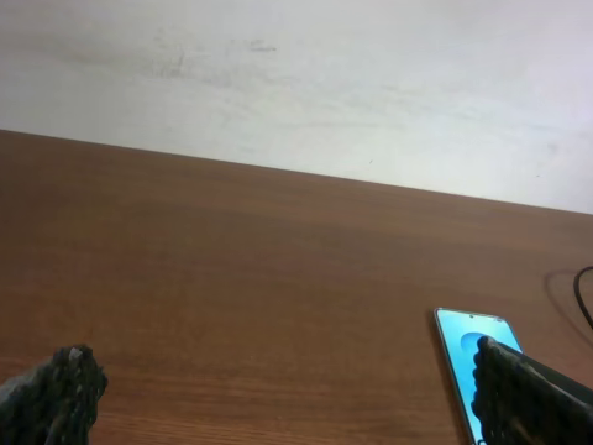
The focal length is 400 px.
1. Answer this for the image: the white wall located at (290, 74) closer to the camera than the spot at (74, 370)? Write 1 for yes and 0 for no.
0
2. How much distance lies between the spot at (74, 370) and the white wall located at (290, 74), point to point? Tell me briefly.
The distance is about 20.5 in.
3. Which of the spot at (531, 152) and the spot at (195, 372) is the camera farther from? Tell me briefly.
The spot at (531, 152) sits farther back.
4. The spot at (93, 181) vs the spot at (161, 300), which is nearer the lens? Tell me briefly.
The spot at (161, 300) is closer to the camera.
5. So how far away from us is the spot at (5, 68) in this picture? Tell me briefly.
21.5 in or so.
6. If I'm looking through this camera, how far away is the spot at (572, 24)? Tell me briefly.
About 20.4 in from the camera.
